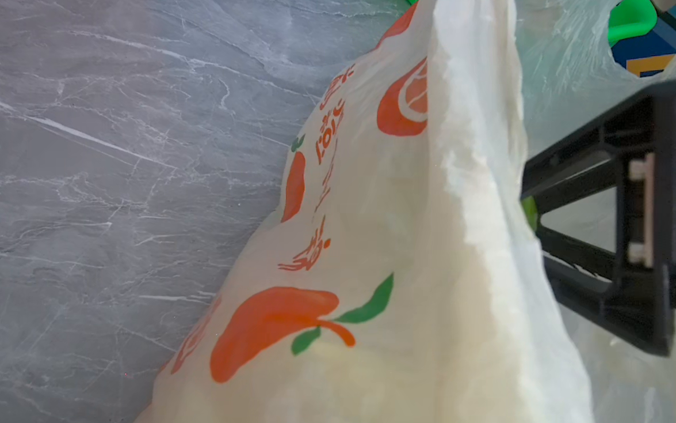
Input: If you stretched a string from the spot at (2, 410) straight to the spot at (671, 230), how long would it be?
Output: ~0.347 meters
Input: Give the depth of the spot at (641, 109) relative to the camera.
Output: ~0.097 meters
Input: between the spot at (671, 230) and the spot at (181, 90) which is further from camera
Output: The spot at (181, 90)
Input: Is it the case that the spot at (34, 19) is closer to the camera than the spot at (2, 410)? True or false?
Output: False
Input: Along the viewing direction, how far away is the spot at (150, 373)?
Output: ~0.269 meters
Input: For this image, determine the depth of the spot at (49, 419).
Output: ~0.247 meters
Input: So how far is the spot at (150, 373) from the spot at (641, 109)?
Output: ~0.298 meters
